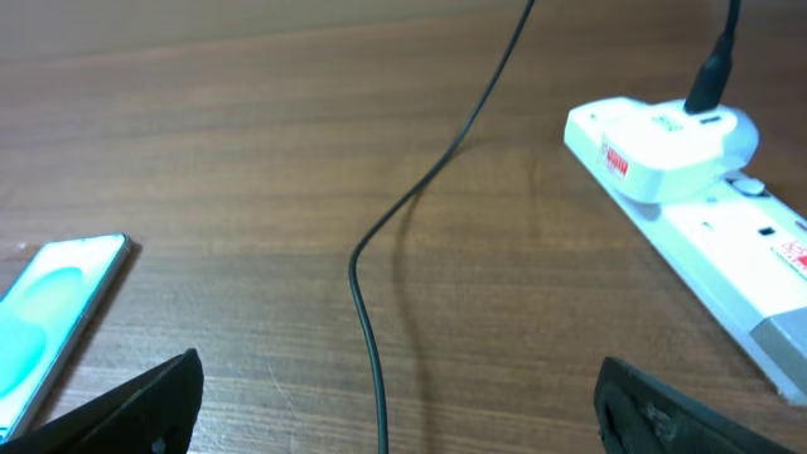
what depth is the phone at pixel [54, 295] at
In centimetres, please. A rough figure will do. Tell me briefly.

Roughly 25 centimeters.

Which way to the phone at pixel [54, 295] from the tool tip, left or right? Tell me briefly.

Left.

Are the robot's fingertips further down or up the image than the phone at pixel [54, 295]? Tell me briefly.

In the image, the robot's fingertips appear further down.

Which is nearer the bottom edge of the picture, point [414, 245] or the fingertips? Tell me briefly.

The fingertips are closer to the bottom edge than point [414, 245].

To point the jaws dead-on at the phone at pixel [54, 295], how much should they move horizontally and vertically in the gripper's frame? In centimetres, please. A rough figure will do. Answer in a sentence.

It's 22 centimeters to the left and 7 centimeters down in the gripper's frame.

